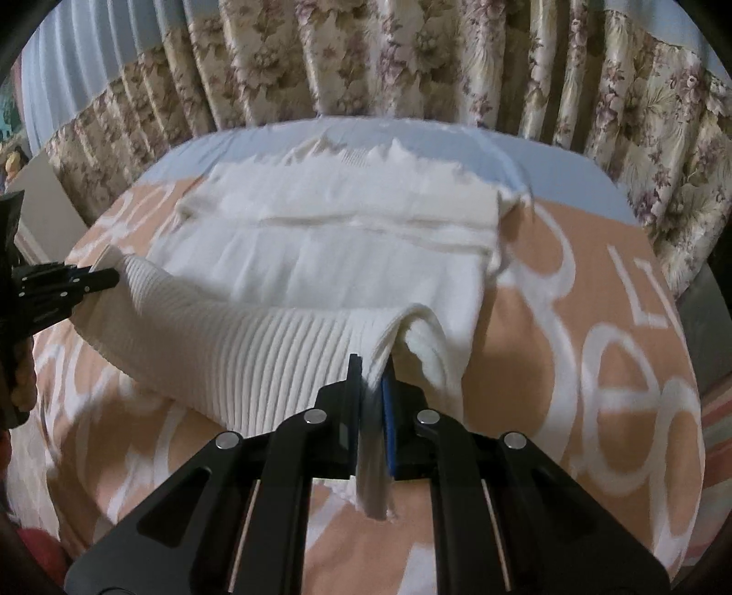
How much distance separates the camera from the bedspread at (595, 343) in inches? 6.9
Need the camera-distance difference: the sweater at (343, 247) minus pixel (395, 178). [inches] -2.3
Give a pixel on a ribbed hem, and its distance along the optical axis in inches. (252, 348), 5.5 inches
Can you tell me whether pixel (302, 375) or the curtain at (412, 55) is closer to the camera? pixel (302, 375)
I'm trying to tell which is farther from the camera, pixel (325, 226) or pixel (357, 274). pixel (325, 226)
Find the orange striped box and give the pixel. Orange striped box not found
